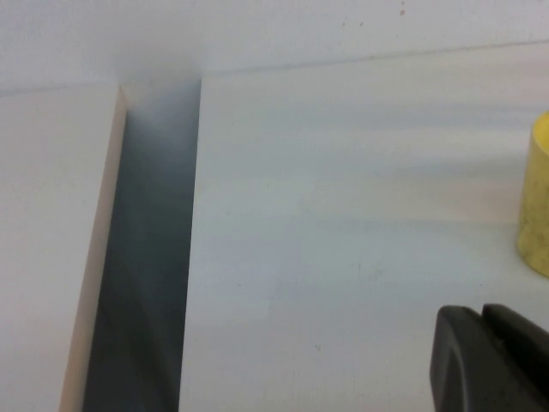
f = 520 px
Tell me if point column 68, row 381 is nearer to the camera than 72 cm. (Y/N)
Y.
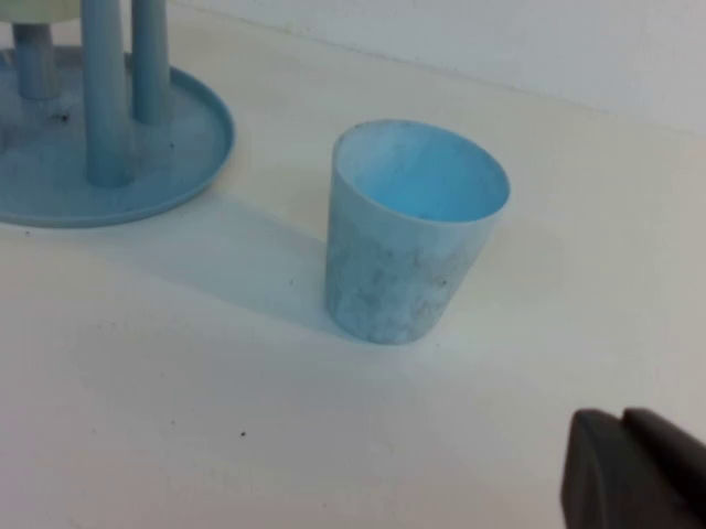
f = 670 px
Tell me if point column 184, row 393 is nearer to the camera than 15 cm. (Y/N)
N.
